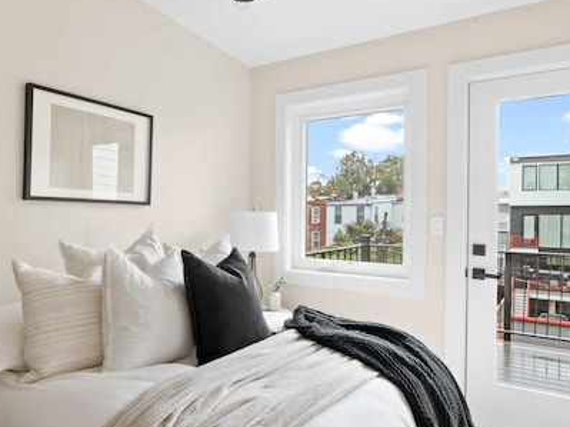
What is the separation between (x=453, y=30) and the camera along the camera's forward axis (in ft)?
9.37

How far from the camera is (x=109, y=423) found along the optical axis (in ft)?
4.13

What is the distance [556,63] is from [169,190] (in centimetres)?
230

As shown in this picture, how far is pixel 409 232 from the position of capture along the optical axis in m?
3.02

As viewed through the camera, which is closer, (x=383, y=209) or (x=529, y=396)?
(x=529, y=396)

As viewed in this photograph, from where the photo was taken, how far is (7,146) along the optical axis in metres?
2.04

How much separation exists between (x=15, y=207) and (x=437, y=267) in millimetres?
2364

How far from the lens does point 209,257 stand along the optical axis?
227 centimetres

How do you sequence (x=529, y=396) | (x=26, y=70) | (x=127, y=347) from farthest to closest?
(x=529, y=396) → (x=26, y=70) → (x=127, y=347)

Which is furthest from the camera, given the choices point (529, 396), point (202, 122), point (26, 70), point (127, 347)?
point (202, 122)

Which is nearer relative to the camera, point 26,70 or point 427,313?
point 26,70

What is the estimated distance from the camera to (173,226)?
9.64 ft

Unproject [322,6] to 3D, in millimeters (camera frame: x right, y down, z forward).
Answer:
(213, -1218, 2743)

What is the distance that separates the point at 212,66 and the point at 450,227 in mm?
1934

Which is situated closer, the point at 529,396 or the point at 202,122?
the point at 529,396

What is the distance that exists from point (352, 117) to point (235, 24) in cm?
104

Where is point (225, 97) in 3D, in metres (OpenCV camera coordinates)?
(-0.45, -0.85, 3.38)

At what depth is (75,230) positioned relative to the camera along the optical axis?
7.67ft

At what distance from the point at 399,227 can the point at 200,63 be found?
1763mm

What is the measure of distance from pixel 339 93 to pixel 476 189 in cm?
111

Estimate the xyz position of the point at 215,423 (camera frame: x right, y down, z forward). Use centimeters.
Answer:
(-18, 55, 119)

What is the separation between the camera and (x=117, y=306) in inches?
66.4

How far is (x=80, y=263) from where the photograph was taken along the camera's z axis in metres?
2.03
